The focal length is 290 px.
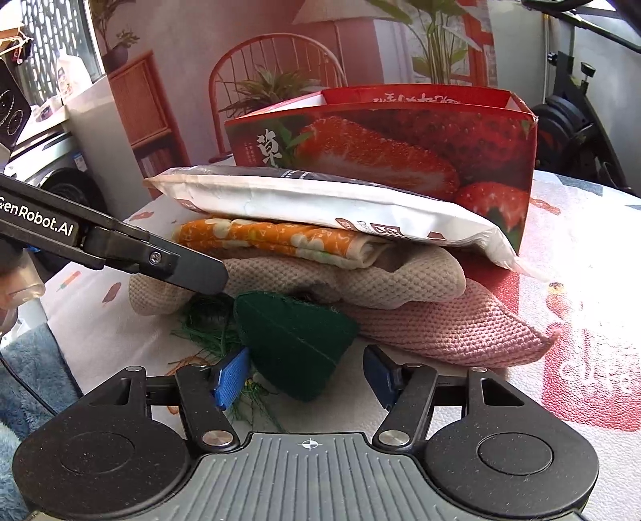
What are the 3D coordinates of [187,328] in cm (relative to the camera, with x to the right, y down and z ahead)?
(-10.1, 4.1, 23.9)

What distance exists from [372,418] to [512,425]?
11.1 cm

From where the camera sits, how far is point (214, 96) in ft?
2.516

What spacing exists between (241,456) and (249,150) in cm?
31.5

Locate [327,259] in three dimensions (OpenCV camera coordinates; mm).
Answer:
(13, -12, 174)

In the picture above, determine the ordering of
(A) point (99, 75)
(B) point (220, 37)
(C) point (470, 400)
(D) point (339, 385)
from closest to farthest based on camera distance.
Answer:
(C) point (470, 400), (D) point (339, 385), (B) point (220, 37), (A) point (99, 75)

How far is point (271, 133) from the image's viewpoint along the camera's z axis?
27.7cm

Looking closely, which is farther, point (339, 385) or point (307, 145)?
point (307, 145)

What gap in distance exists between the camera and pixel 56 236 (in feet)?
0.239

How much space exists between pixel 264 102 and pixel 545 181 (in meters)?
0.774

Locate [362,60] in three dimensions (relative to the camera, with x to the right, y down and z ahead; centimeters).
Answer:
(16.5, -63.5, 68.5)

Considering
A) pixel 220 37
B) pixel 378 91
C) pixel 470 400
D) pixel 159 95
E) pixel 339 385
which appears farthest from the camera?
pixel 159 95

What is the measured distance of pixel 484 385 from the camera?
7.6cm

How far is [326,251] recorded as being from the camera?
6.76 inches

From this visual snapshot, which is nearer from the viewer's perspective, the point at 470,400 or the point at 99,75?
the point at 470,400

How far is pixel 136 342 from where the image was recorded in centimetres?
24.5

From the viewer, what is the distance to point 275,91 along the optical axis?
0.762 m

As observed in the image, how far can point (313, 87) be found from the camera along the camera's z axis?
754 millimetres

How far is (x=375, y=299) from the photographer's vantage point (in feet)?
0.553

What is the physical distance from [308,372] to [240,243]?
0.100 m

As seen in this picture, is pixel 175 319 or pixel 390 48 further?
pixel 390 48

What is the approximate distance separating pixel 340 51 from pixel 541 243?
2.538 ft

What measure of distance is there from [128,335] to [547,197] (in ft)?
1.722
